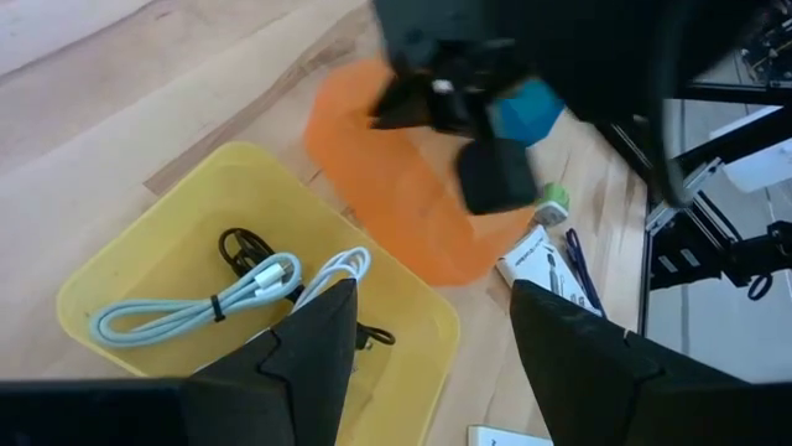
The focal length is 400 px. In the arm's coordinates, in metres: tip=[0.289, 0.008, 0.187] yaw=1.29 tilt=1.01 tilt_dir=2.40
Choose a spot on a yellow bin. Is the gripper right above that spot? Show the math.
Yellow bin: pixel (161, 264)
Going straight down, the gripper lands at: (242, 382)
Gap right in the picture: about -0.060 m
Gap up in the picture: about 0.062 m
Picture right, in the arm's axes = (cos(yaw), sin(yaw)) = (cos(1.29), sin(1.29)) = (0.277, 0.961)
Picture up, in the arm's axes = (-sin(yaw), cos(yaw)) = (-0.961, 0.277)
Move = gap right * picture right + gap up * picture up = -0.060 * (0.277, 0.961) + 0.062 * (-0.961, 0.277) = (-0.076, -0.040) m
Goal = tip + move = (0.289, 0.008) + (-0.076, -0.040) = (0.213, -0.032) m
Length of the move = sqrt((-0.076)^2 + (-0.040)^2) = 0.086 m
Lined up (within 0.02 m)? 0.086 >= 0.02, so no
